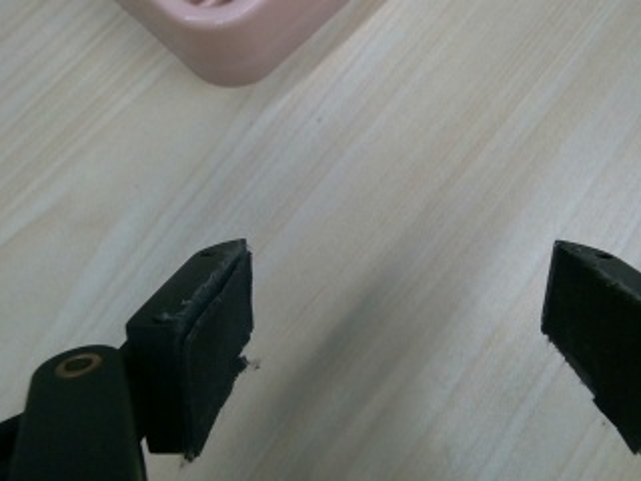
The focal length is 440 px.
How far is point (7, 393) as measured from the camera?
15.2 cm

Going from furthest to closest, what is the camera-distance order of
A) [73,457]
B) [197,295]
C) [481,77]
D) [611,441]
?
[481,77] > [611,441] > [197,295] > [73,457]

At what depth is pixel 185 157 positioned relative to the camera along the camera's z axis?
6.44 inches

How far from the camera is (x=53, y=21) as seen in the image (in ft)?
0.578

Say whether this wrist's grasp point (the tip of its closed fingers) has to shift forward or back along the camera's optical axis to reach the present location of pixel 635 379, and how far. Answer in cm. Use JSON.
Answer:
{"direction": "back", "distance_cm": 4.4}

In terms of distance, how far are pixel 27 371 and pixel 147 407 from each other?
0.361 ft

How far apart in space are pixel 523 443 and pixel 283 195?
0.120 meters

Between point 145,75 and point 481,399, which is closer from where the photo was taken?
point 481,399

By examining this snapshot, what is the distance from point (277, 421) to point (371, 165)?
0.096 meters

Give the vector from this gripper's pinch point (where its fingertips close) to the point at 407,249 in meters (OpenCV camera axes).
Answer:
(0.011, -0.003, 0.043)

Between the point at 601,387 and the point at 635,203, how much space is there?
0.112 meters

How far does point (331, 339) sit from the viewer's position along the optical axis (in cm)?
15.0

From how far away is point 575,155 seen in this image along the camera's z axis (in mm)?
158

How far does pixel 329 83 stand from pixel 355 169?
36mm

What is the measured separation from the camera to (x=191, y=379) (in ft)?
0.227

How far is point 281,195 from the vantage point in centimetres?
16.0

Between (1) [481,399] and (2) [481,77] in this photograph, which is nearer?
(1) [481,399]

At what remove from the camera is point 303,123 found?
16.5 cm

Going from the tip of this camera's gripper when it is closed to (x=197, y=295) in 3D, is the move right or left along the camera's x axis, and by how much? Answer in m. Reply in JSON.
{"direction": "left", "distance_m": 0.041}

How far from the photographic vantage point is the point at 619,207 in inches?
6.07

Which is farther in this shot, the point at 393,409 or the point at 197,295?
the point at 393,409

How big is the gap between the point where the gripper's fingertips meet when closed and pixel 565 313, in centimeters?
4.0

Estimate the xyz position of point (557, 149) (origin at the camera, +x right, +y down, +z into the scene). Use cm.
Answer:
(9.2, -3.5, 15.9)

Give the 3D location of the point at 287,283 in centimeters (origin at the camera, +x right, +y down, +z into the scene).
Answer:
(-1.1, 1.5, 15.4)

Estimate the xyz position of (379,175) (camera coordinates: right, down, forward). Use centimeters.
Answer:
(2.2, -2.4, 16.0)

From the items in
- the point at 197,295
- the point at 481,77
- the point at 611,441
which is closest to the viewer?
the point at 197,295

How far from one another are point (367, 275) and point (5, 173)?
0.444 ft
